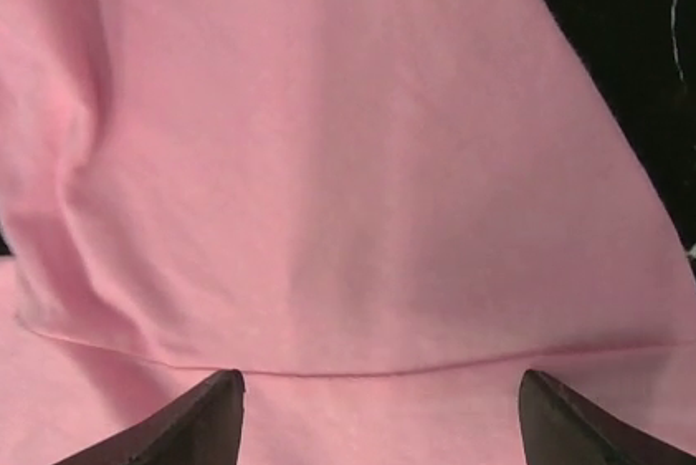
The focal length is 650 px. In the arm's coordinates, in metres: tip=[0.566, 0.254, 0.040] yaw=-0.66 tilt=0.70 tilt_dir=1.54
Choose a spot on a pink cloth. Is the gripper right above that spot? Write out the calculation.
Pink cloth: at (301, 143)
Where the gripper would land: (417, 349)
Gap right in the picture ≈ -0.030 m
Gap up in the picture ≈ 0.052 m
Picture right, in the arm's axes = (cos(yaw), sin(yaw)) = (cos(-0.66), sin(-0.66)) = (0.790, -0.613)
Picture up, in the arm's axes = (-sin(yaw), cos(yaw)) = (0.613, 0.790)
Move = gap right × picture right + gap up × picture up = -0.030 × (0.790, -0.613) + 0.052 × (0.613, 0.790) = (0.008, 0.059) m
Target = tip + move = (0.566, 0.254) + (0.008, 0.059) = (0.574, 0.313) m
Length of the move = √(0.008² + 0.059²) = 0.060 m
Lined up (within 0.02 m)? 0.060 ≥ 0.02, so no
